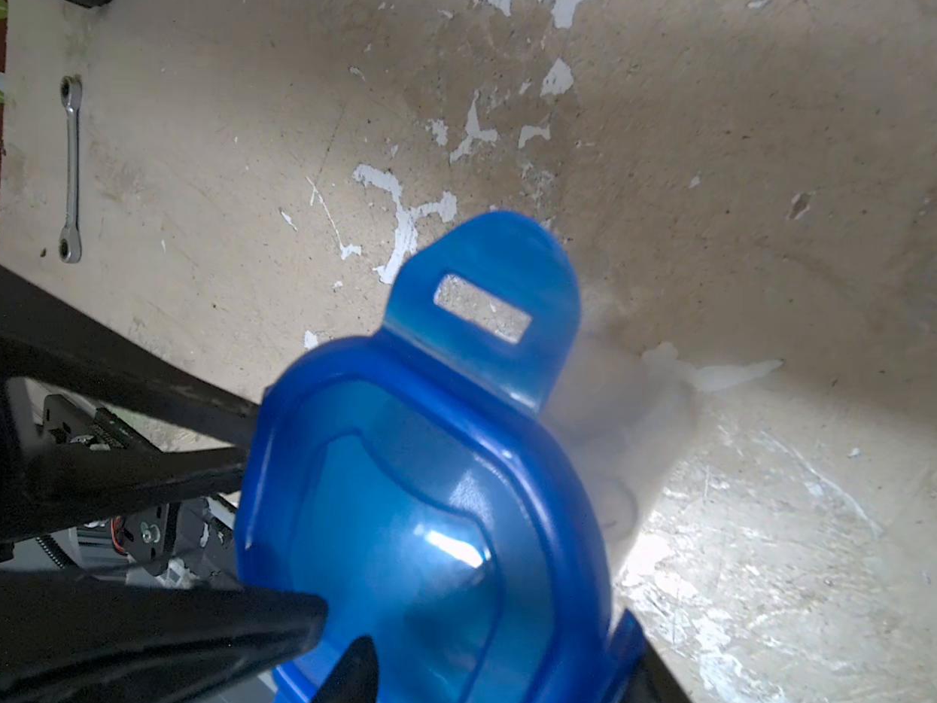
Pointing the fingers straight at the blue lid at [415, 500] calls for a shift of 0.014 metres to the left and 0.030 metres up.
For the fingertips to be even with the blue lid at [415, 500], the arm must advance 0.008 metres.
